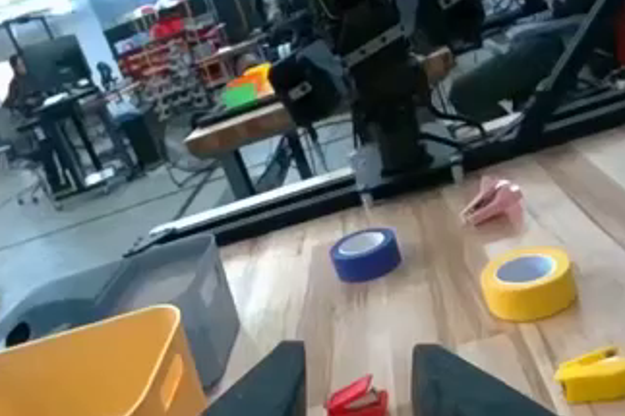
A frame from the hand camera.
If this image were projected onto a thin translucent screen, which side of the blue tape roll at 366,258 would the pink stapler remover at 500,200 seem to be on, left or right, to someone standing behind the screen? Left
A vertical partition drawn in the image halfway between the pink stapler remover at 500,200 and the blue tape roll at 366,258 splits the picture in two. Which part holds the pink stapler remover at 500,200: left or right? Right
If the image centre were the origin and the x-axis pointed left, would the grey bin at 113,287's x value be negative or positive? Positive
Where would you grab the grey bin at 113,287, its right or left side, to pull it in toward the middle of the image? Right
